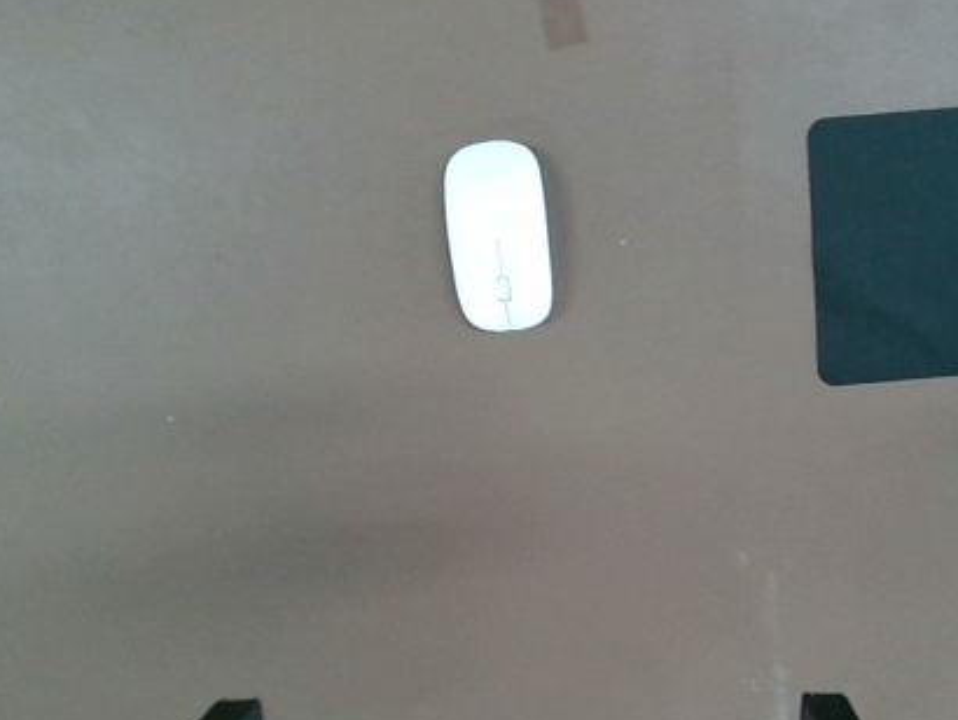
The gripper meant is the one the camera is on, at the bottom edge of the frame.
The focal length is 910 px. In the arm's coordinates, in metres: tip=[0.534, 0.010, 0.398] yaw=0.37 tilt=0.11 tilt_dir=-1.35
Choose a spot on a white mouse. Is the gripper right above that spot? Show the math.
White mouse: at (496, 185)
Going straight down, the gripper lands at: (587, 343)
Gap right in the image: about -0.053 m
Gap up in the image: about 0.097 m
Image right, in the arm's axes = (cos(yaw), sin(yaw)) = (cos(0.37), sin(0.37)) = (0.932, 0.362)
Image up, in the arm's axes = (-sin(yaw), cos(yaw)) = (-0.362, 0.932)
Move = gap right * image right + gap up * image up = -0.053 * (0.932, 0.362) + 0.097 * (-0.362, 0.932) = (-0.085, 0.071) m
Target = tip + move = (0.534, 0.010) + (-0.085, 0.071) = (0.449, 0.081) m
Length of the move = sqrt((-0.085)^2 + 0.071^2) = 0.111 m
Lined up (within 0.02 m)? 0.111 >= 0.02, so no
